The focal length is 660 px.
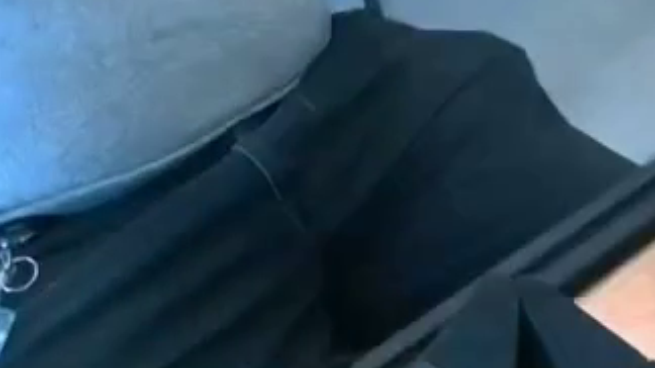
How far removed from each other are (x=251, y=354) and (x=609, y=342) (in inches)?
12.74

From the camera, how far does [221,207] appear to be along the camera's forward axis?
0.410 metres

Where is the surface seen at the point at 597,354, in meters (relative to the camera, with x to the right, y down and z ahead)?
(0.031, 0.020, 0.071)

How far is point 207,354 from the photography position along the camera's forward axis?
1.231 ft

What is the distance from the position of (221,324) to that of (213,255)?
1.67 inches

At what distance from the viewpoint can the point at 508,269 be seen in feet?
0.705

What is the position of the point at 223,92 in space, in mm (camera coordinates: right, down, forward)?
(-65, -59, 444)

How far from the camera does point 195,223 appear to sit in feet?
1.330

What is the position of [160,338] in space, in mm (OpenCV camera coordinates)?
(-89, 86, 378)

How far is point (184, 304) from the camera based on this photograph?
0.388 meters

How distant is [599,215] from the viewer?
218 mm

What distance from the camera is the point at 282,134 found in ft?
1.431

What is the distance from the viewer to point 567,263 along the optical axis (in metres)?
0.212

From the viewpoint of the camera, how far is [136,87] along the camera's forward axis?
1.358 feet
